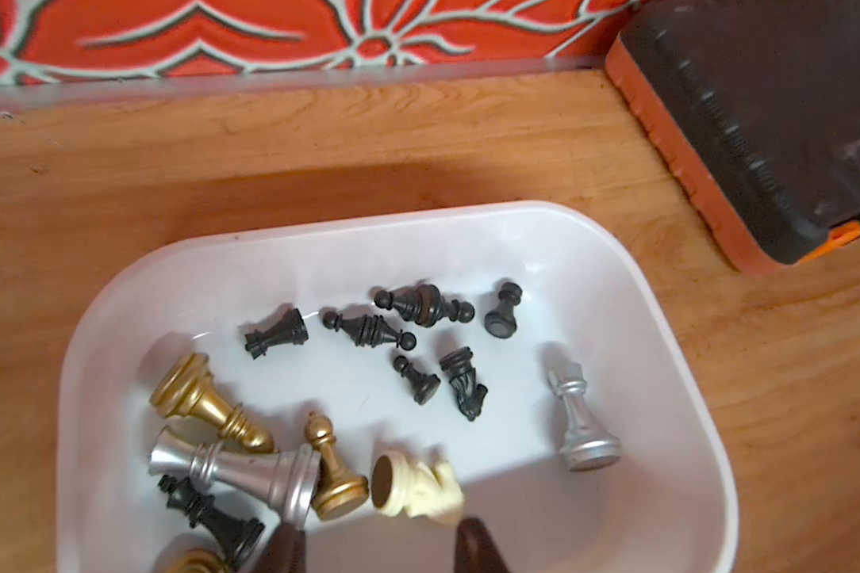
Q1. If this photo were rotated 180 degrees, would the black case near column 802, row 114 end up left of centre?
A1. yes

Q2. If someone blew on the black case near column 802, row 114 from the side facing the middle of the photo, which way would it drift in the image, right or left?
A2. right

